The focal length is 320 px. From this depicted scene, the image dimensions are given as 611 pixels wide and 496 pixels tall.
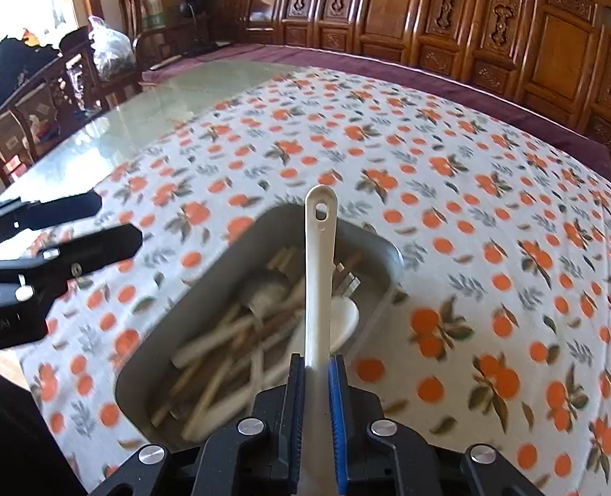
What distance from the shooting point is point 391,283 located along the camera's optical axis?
0.25 meters

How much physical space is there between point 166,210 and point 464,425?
0.38 meters

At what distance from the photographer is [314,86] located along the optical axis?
2.017 feet

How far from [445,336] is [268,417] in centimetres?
19.9

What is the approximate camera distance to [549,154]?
1.471ft

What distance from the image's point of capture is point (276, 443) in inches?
2.88

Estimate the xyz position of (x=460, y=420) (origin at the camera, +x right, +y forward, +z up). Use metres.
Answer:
(0.114, 0.189, -0.124)

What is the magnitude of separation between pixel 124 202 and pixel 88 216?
0.23 m

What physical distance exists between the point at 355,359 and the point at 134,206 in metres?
0.33

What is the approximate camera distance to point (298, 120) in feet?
1.64

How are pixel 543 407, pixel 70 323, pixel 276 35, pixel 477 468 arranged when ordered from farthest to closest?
pixel 276 35 → pixel 70 323 → pixel 543 407 → pixel 477 468

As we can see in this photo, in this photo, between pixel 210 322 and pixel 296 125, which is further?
pixel 296 125

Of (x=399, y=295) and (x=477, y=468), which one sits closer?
(x=477, y=468)

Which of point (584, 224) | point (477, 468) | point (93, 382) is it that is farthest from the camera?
point (584, 224)

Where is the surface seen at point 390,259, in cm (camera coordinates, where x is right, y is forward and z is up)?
(6.5, 23.8, -0.8)

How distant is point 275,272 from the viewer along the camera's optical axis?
282 millimetres

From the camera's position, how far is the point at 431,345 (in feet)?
0.76

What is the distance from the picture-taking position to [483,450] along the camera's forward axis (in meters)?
0.06

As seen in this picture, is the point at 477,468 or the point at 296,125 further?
the point at 296,125

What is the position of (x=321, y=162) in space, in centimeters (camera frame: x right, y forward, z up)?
(2.0, 40.7, 11.2)

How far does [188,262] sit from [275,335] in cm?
12.8

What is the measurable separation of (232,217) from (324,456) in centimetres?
28.5

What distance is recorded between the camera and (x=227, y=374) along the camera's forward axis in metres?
0.22
